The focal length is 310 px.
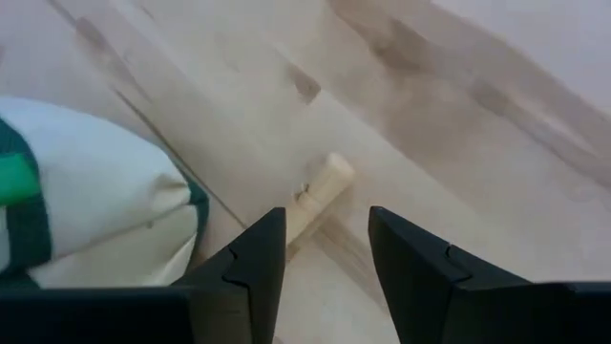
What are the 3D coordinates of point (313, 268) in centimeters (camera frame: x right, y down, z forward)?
(0.5, 5.1, 16.2)

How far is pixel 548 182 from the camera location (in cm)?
12.2

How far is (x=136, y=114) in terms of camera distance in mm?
202

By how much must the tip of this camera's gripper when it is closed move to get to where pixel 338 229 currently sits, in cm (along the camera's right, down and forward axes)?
(0.7, 1.1, 4.7)

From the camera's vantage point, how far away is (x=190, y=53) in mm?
183

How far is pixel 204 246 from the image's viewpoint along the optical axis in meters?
0.187

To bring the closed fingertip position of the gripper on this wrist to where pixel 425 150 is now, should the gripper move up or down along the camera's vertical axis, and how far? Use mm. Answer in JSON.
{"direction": "up", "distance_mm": 27}

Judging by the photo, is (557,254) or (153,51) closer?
(557,254)

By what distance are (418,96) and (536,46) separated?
0.046m

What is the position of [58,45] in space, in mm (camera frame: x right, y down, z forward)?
(-181, -92, 228)

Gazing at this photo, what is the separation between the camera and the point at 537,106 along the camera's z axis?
4.79 inches

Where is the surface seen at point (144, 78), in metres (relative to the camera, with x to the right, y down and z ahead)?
(-0.102, -0.058, 0.198)

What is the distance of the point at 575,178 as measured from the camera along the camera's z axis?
0.389 ft

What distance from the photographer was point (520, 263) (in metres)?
0.127

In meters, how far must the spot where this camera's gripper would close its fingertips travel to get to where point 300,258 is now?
0.063

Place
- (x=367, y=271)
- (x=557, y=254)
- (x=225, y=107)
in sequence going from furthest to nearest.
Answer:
(x=225, y=107) → (x=367, y=271) → (x=557, y=254)

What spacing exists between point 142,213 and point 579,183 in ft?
0.604

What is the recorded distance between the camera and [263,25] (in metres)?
0.164

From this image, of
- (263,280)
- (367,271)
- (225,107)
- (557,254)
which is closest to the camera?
(263,280)

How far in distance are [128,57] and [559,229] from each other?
0.250m

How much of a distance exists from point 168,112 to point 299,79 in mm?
89

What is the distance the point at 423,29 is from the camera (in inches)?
5.33

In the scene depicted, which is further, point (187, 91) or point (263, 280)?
point (187, 91)

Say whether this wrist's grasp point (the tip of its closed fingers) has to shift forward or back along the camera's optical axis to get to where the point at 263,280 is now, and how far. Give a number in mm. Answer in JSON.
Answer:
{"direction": "back", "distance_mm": 40}

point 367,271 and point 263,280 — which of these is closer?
point 263,280

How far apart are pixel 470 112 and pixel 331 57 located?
6.7 cm

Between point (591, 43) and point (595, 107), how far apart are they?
0.024 meters
